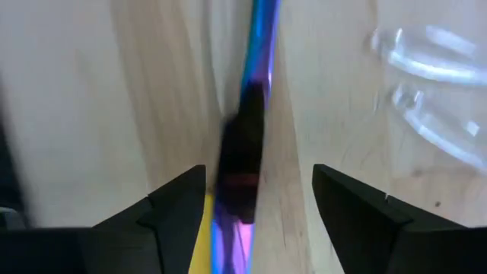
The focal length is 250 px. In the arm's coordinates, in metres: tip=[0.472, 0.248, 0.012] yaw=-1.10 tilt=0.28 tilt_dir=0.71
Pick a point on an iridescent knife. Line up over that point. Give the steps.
Iridescent knife: pixel (240, 152)
Going straight down, the gripper lands at: (265, 170)
Error right in the image ≈ -0.012 m
Error up in the image ≈ 0.009 m
Image right, in the arm's axes = (cos(yaw), sin(yaw)) = (cos(-1.10), sin(-1.10)) = (0.454, -0.891)
Image up, in the arm's axes = (-sin(yaw), cos(yaw)) = (0.891, 0.454)
Move = error right · image right + error up · image up = -0.012 · (0.454, -0.891) + 0.009 · (0.891, 0.454) = (0.003, 0.015) m
Target = tip + move = (0.472, 0.248) + (0.003, 0.015) = (0.475, 0.263) m
Distance to move = √(0.003² + 0.015²) = 0.015 m
Lined up to begin with (within 0.02 m)? 0.015 < 0.02, so yes
